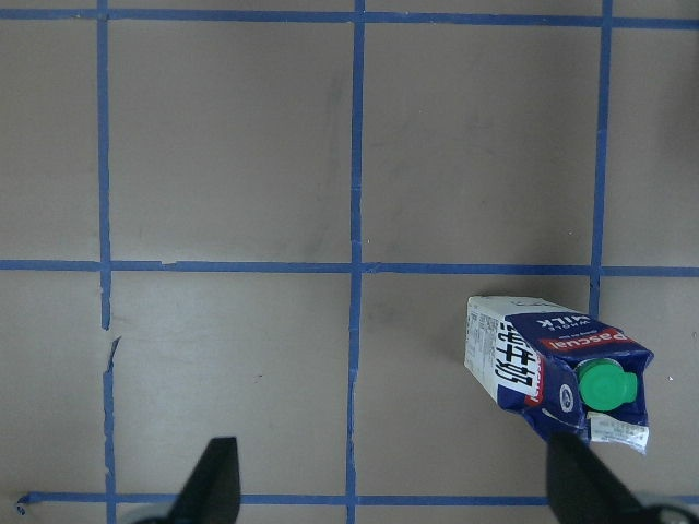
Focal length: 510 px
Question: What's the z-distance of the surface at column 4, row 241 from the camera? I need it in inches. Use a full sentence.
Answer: The surface at column 4, row 241 sits 19 inches from the camera.

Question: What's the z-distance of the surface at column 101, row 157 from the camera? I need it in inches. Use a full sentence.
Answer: The surface at column 101, row 157 sits 19 inches from the camera.

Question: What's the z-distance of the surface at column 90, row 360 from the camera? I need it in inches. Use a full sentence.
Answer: The surface at column 90, row 360 sits 20 inches from the camera.

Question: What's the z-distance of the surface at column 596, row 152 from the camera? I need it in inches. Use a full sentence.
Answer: The surface at column 596, row 152 sits 19 inches from the camera.

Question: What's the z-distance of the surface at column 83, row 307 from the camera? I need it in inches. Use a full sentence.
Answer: The surface at column 83, row 307 sits 19 inches from the camera.

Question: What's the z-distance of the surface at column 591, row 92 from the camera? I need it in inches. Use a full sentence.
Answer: The surface at column 591, row 92 sits 19 inches from the camera.

